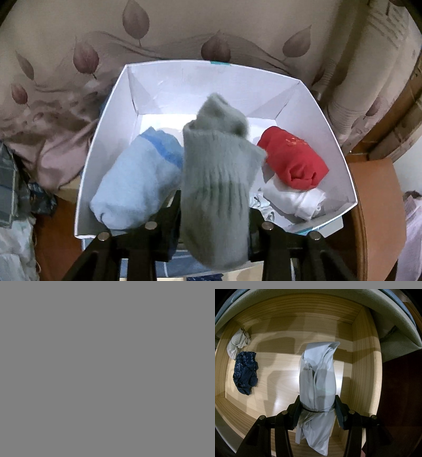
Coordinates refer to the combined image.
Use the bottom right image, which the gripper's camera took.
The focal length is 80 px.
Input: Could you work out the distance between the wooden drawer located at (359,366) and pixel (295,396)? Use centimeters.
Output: 12.2 cm
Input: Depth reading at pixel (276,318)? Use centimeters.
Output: 15.0 cm
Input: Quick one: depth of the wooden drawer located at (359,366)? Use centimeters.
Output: 11.6 cm
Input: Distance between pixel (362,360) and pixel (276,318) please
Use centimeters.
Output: 23.0 cm
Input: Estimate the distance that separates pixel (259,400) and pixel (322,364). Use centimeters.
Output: 15.5 cm
